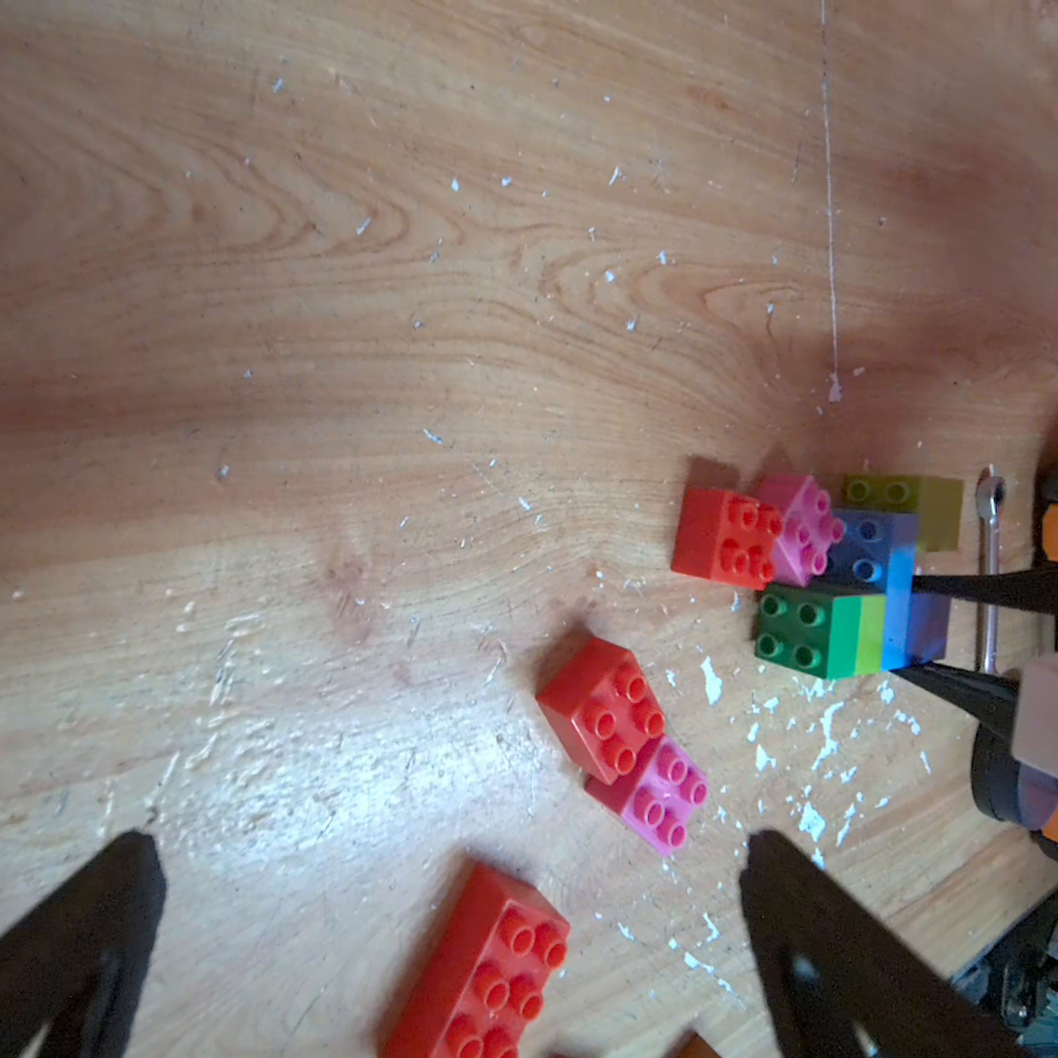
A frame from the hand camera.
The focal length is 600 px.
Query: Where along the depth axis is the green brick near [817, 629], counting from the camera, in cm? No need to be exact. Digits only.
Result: 24
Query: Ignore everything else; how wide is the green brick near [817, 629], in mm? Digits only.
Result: 34
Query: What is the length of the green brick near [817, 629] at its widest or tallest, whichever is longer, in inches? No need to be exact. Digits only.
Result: 2
